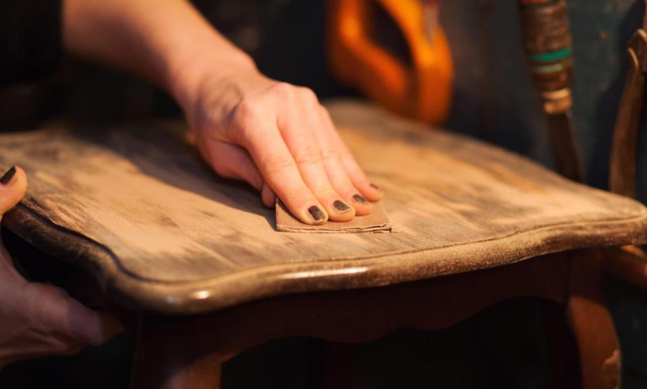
the sandpaper square camera distance (centimetres): 75
